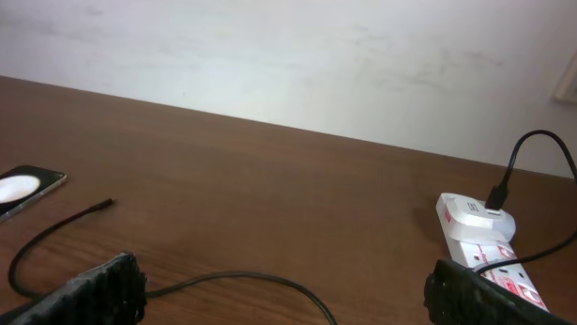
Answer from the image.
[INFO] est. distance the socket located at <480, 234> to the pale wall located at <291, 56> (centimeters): 42.2
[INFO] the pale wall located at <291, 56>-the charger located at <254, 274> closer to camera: charger
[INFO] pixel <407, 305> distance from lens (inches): 11.5
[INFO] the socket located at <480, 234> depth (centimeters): 33.1
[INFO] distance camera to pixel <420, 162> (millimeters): 564
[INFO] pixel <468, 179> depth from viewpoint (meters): 0.526
